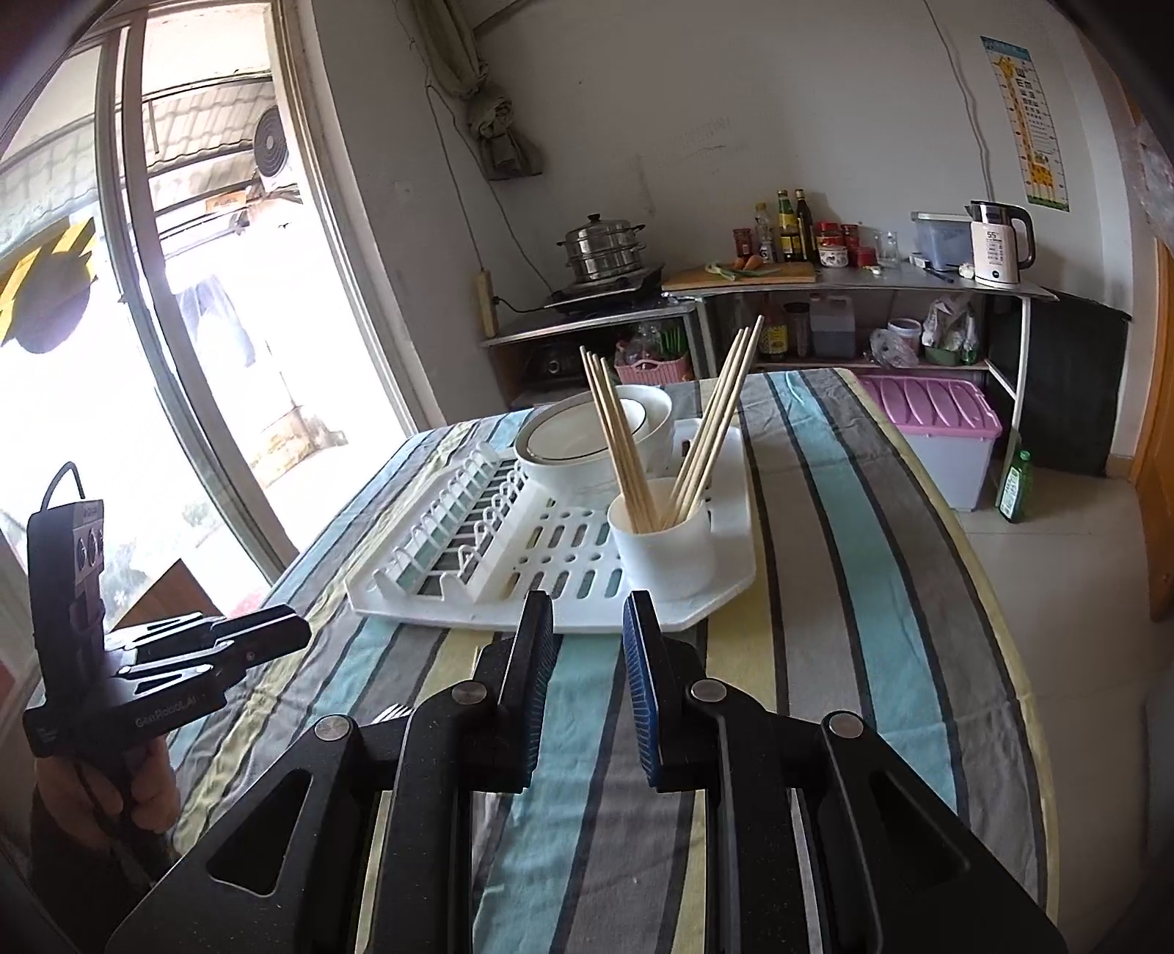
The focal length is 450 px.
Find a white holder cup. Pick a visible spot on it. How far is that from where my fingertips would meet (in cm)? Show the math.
Where the fingertips would meet: pixel (587, 617), depth ~ 12.9 cm
White holder cup: pixel (674, 564), depth ~ 28.5 cm
Forward = object depth - fingertip depth = 28.5 - 12.9 = 15.6 cm
Right of the fingertips ~ 5.7 cm
Down from the fingertips ~ 1.0 cm
Straight-line distance = sqrt(forward**2 + right**2 + down**2) = sqrt(15.6**2 + 5.7**2 + 1.0**2) = 16.6 cm
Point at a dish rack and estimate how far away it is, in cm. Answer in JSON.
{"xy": [446, 577], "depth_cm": 34.9}
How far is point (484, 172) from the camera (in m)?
1.39
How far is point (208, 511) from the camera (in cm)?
84.3
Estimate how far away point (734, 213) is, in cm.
128.9
